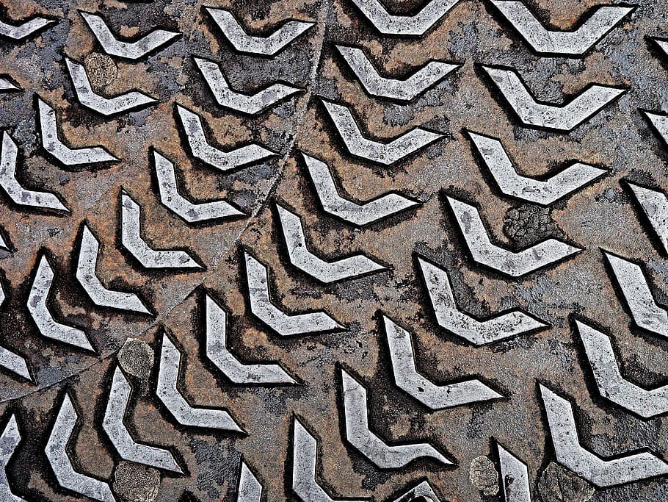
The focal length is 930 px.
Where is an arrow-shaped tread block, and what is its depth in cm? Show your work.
Location: (550, 110)
Opposite edges: (482, 67), (600, 110)
Span in pixels = sqrt((600 - 482)^2 + (110 - 67)^2) = 126 px
Real span: about 6.3 cm
Depth = focal length * real span / span in pixels = 930 * 6.3 / 126 = 46.5 cm
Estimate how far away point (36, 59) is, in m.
0.49
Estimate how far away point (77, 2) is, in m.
0.49
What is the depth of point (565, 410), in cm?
46.4
